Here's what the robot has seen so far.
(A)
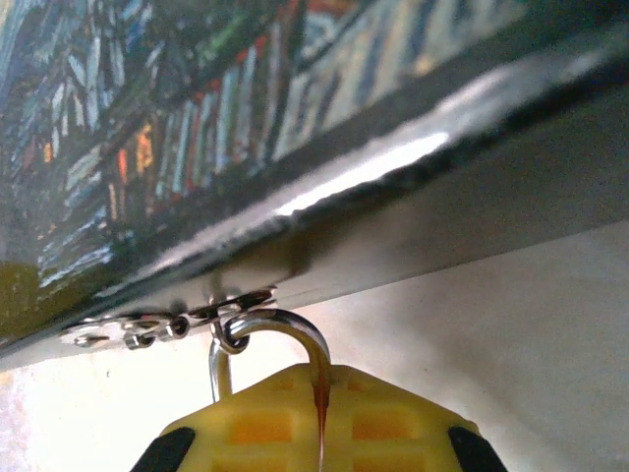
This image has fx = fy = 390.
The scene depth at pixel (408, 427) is 6.7 cm.
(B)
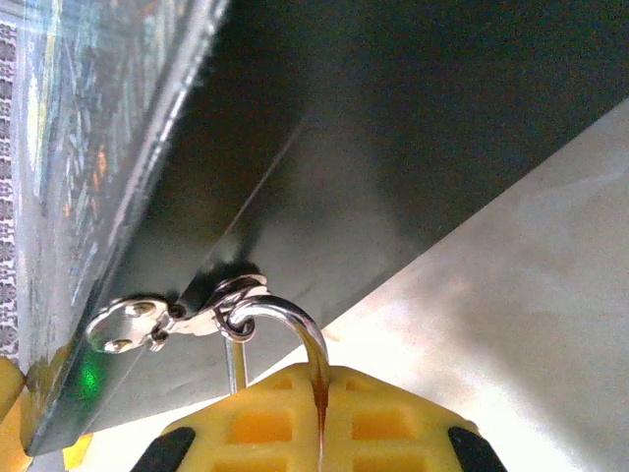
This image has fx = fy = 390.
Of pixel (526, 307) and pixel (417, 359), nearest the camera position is pixel (526, 307).
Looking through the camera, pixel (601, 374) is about 8.2 cm away.
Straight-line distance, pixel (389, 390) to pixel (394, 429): 0.7 cm.
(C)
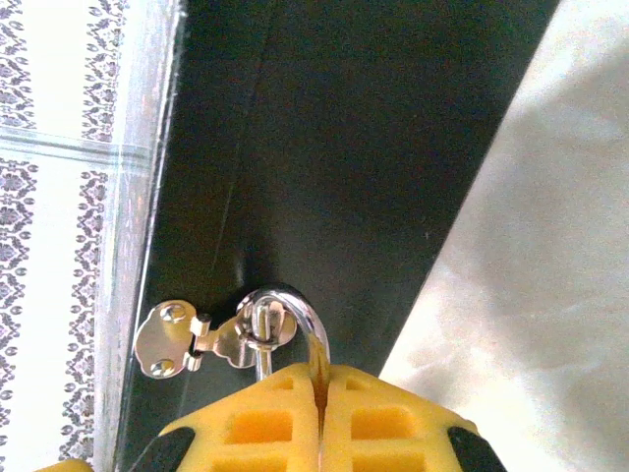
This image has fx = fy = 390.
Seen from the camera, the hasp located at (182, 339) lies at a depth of 9.0 cm.
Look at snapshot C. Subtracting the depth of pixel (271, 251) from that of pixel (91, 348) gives 52.7 cm.
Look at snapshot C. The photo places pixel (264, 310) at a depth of 9.1 cm.
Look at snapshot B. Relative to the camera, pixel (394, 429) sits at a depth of 7.3 cm.
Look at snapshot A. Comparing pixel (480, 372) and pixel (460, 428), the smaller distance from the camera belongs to pixel (460, 428).
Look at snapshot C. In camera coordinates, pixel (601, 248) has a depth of 8.4 cm.
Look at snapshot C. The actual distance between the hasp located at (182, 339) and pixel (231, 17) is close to 6.8 cm.
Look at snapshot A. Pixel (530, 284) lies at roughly 9.3 cm from the camera.
